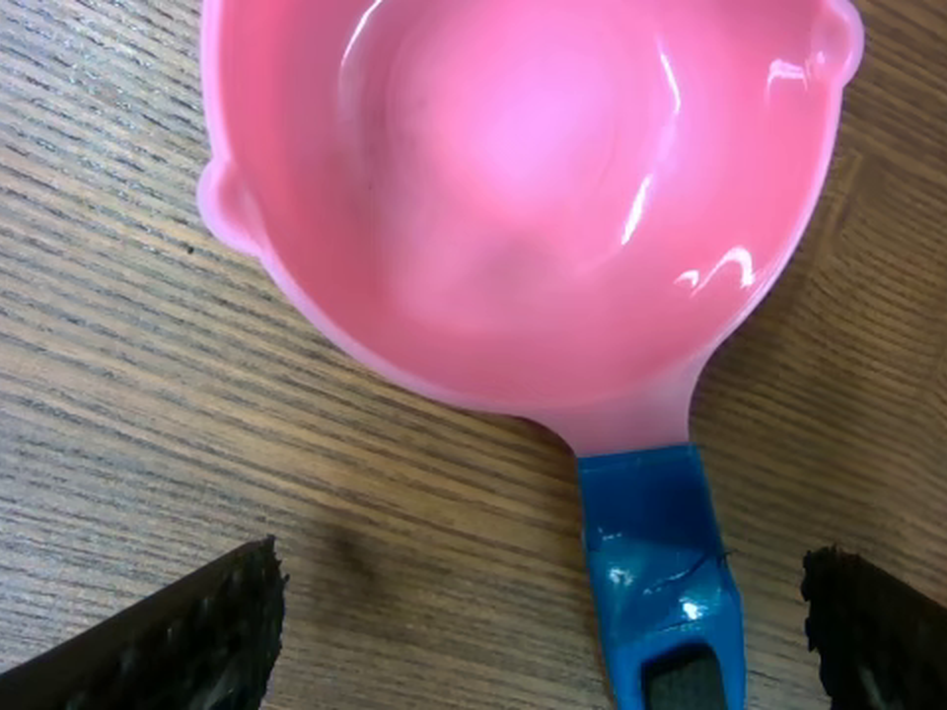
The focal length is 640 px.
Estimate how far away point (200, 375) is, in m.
0.104
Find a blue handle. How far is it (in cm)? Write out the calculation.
Position in the image: (665, 592)
Edge pixels: (594, 594), (730, 572)
Apparent size = sqrt((730 - 594)**2 + (594 - 572)**2) = 138 px
True size ~ 2.2 cm
Depth = focal length * true size / apparent size = 640 * 2.2 / 138 = 10.2 cm
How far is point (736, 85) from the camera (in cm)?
9.6
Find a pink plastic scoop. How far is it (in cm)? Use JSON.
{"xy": [511, 184], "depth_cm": 10.5}
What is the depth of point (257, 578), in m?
0.089
